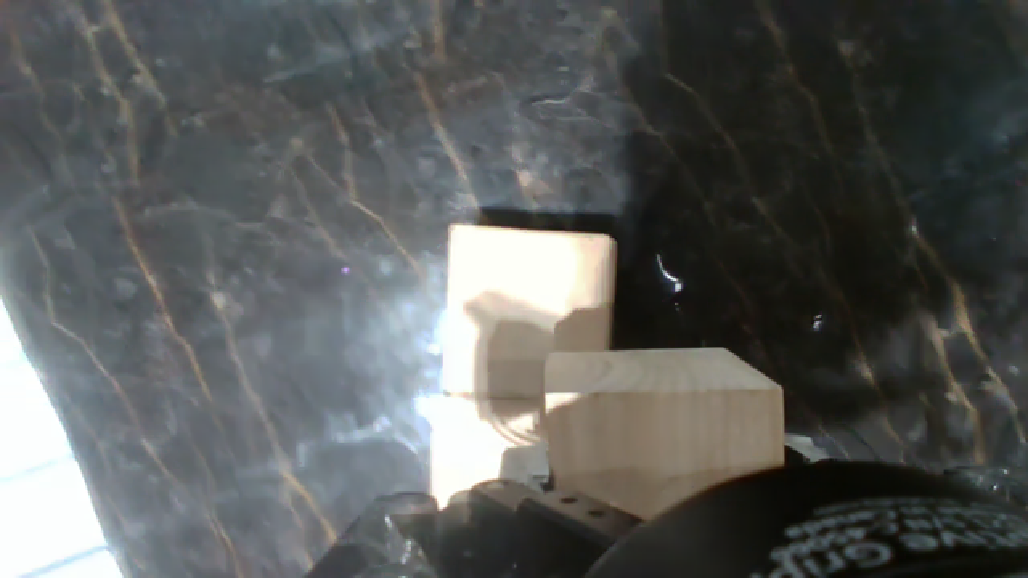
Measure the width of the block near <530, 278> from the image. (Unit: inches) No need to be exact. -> Maybe 2 inches.
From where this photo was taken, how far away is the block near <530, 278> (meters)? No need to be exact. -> 0.26 meters or so.
